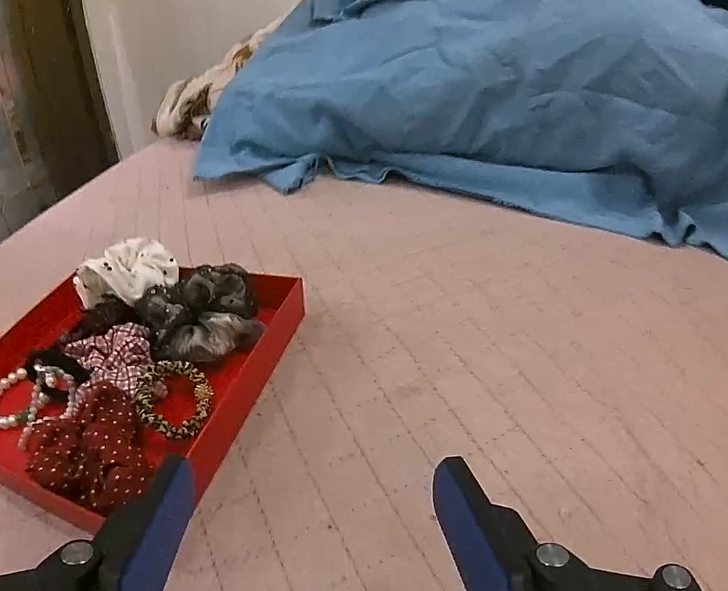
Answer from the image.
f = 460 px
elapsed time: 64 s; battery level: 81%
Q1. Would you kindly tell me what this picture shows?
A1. A shallow red tray of scrunchies and beaded bands sits on a pink quilted surface, with a rumpled blue cloth behind it and two gripper fingers in front.

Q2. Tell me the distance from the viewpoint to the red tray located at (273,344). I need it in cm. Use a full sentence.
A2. In camera coordinates, the red tray located at (273,344) has a depth of 31.5 centimetres.

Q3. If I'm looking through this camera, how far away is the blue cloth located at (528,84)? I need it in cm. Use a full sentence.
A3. From where the picture was taken, the blue cloth located at (528,84) is about 52.2 centimetres away.

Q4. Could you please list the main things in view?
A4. Red tray, scrunchies, beaded bands, blue cloth, pink surface, gripper fingers

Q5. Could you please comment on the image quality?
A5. The picture is a little soft and grainy, but the main objects are easy to make out.

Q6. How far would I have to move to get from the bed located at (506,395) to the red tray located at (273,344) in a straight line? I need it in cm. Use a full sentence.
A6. The estimated distance from the red tray located at (273,344) to the bed located at (506,395) is 16.7 centimetres.

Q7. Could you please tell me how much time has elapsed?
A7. 64 s

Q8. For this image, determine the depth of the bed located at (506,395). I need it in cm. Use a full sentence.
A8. The bed located at (506,395) sits 29.7 centimetres from the camera.

